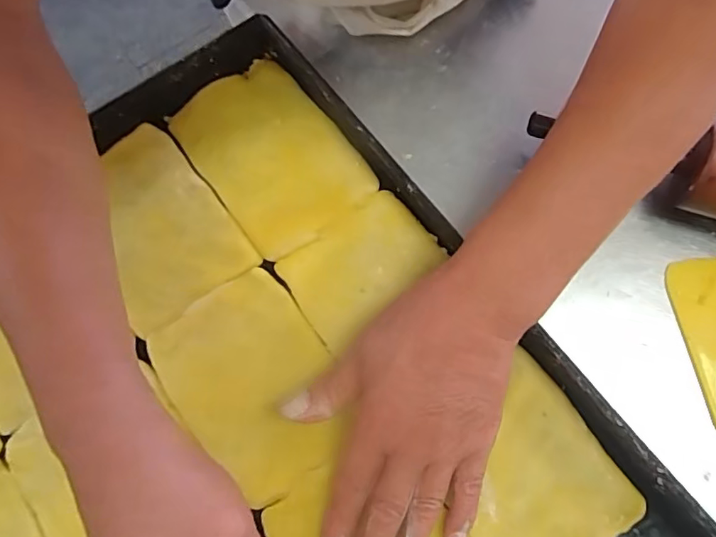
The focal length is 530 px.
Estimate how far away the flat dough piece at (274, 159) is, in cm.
39.6
